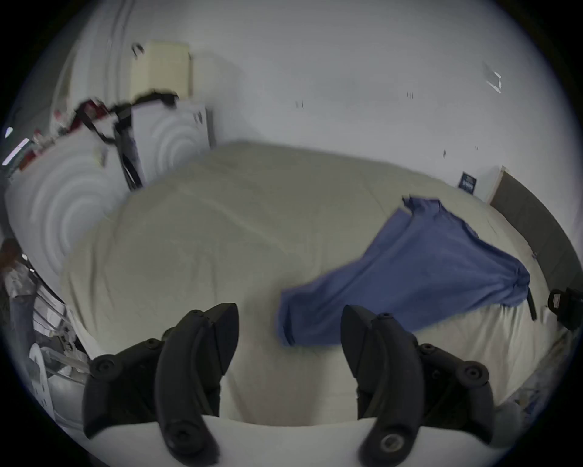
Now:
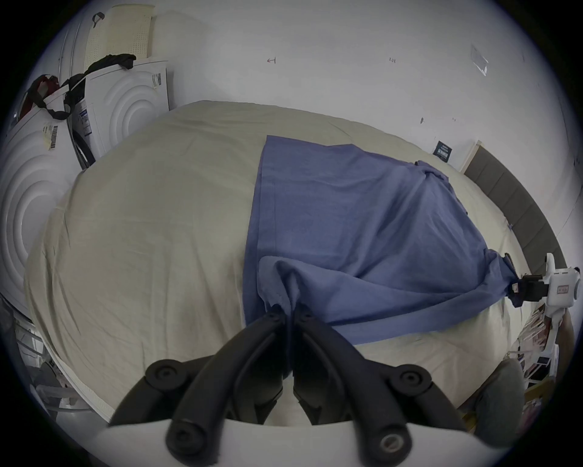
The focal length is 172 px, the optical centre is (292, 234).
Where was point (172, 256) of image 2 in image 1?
[197, 273]
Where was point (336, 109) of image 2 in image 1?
[361, 149]
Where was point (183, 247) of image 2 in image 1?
[206, 269]
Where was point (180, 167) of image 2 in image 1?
[213, 206]
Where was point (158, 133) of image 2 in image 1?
[198, 171]
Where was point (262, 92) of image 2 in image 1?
[292, 134]
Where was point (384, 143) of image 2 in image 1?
[402, 182]
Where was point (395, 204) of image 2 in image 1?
[391, 246]
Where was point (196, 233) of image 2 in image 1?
[217, 260]
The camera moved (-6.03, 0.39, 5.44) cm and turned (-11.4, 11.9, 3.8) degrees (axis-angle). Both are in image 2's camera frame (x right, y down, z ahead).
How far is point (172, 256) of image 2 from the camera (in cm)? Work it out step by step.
Match in image 1: (197, 273)
Lens distortion: too large to triangulate
Depth ≈ 15.9 cm
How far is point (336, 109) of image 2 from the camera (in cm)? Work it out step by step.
Match in image 1: (361, 149)
Lens distortion: too large to triangulate
Depth ≈ 78.8 cm
